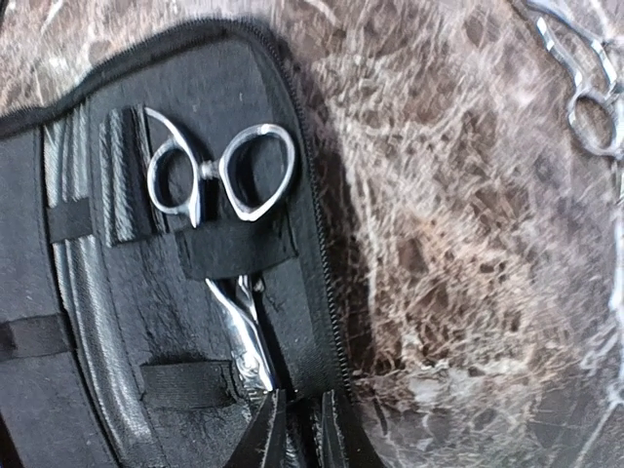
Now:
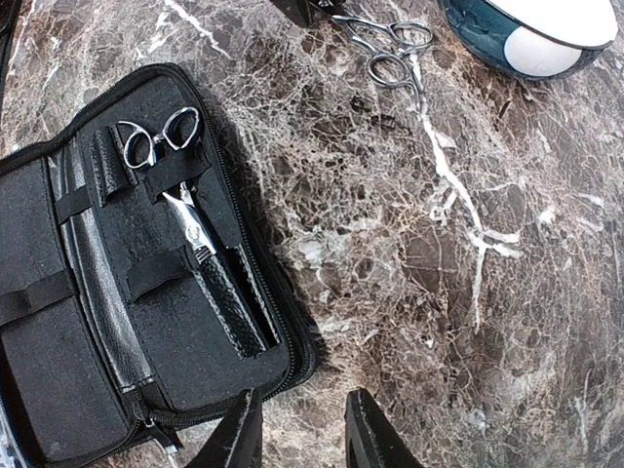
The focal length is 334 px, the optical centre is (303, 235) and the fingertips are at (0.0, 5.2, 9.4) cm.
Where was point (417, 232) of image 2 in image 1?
[561, 382]
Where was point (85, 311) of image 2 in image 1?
[83, 372]
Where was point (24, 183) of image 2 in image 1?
[10, 166]
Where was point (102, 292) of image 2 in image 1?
[106, 363]
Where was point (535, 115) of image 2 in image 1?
out of view
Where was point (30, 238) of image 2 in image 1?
[15, 253]
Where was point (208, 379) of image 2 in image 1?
out of view
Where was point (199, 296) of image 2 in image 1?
[240, 428]
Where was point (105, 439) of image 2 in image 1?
out of view
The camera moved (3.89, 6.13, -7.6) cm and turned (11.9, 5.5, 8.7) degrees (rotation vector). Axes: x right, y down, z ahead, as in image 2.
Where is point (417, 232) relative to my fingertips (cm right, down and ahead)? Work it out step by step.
In image 1: (561, 382)
Lens distortion: too large to triangulate
Depth ≈ 16.5 cm
Right of the camera ≈ 5.9 cm
Down from the camera ≈ -0.1 cm
From the fingertips = (right, down, depth) − fingertips = (5.9, -0.1, 16.5) − (0.0, 5.2, 9.4) = (5.9, -5.3, 7.1) cm
Between the fingers? no
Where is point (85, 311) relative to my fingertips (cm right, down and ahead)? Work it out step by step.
In image 1: (83, 372)
Lens distortion: too large to triangulate
Depth ≈ 17.2 cm
Right of the camera ≈ -13.4 cm
Down from the camera ≈ 4.7 cm
From the fingertips = (right, down, depth) − fingertips = (-13.4, 4.7, 17.2) − (0.0, 5.2, 9.4) = (-13.4, -0.5, 7.8) cm
Between the fingers? no
